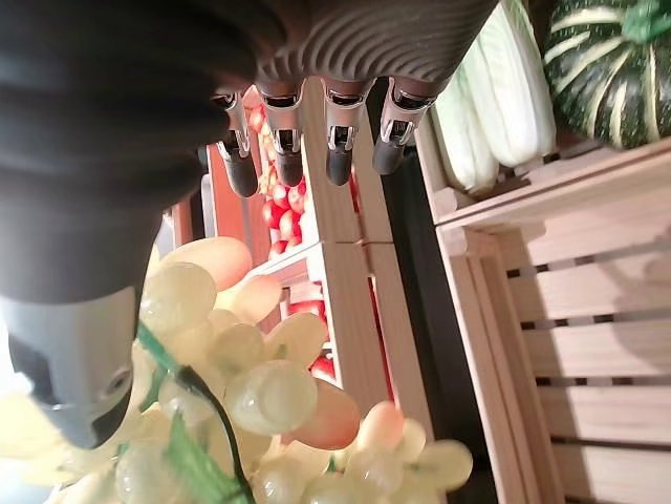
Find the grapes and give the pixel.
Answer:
(252, 390)

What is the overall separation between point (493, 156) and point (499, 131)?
34 millimetres

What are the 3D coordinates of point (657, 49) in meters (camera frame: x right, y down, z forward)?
(0.312, -0.201, 0.295)

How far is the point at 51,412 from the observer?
6.5 cm

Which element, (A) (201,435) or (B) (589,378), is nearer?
(A) (201,435)

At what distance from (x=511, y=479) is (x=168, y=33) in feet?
1.666

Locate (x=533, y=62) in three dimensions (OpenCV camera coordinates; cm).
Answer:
(24.0, -23.1, 37.1)

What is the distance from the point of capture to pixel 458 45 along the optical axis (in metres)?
0.078

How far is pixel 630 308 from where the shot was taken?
0.394m

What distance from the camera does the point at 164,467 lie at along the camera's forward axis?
9.6 centimetres

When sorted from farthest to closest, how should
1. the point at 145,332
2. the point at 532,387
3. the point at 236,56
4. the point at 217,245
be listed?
the point at 532,387, the point at 217,245, the point at 145,332, the point at 236,56

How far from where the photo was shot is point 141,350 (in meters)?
0.098

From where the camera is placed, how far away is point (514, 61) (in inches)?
14.74

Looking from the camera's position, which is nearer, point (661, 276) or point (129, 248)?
point (129, 248)

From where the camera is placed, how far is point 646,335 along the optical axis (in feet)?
1.261

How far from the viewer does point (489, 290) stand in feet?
1.548

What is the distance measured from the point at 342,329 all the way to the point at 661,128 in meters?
0.359

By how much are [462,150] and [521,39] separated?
127mm
